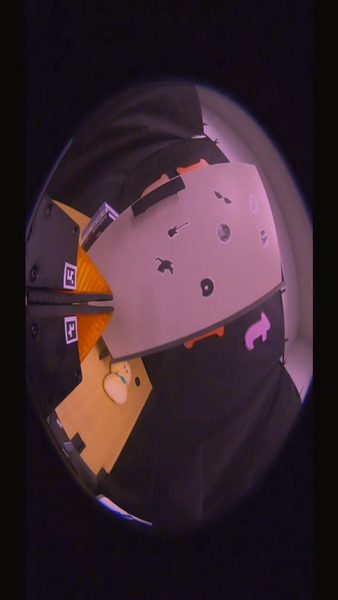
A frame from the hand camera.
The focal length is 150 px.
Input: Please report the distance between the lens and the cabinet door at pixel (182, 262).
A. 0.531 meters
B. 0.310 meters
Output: B. 0.310 meters
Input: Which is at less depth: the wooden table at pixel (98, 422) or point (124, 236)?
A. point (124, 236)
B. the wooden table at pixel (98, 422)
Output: A. point (124, 236)
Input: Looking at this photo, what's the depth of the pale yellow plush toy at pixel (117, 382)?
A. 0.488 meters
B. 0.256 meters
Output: A. 0.488 meters
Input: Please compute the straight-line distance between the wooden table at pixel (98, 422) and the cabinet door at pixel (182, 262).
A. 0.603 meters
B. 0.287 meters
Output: A. 0.603 meters
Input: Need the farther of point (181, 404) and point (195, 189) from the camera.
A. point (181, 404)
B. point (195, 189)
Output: A. point (181, 404)
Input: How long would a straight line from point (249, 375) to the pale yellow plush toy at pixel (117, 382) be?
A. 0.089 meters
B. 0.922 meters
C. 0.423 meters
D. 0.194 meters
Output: B. 0.922 meters
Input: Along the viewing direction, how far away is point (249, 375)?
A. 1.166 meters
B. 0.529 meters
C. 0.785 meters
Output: C. 0.785 meters
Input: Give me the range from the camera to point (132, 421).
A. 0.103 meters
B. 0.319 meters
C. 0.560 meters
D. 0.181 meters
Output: C. 0.560 meters
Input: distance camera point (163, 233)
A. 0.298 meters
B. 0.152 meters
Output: A. 0.298 meters
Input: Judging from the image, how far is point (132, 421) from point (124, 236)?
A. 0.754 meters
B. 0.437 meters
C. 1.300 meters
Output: A. 0.754 meters
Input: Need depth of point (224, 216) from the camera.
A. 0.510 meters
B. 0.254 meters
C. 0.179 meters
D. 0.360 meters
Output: B. 0.254 meters
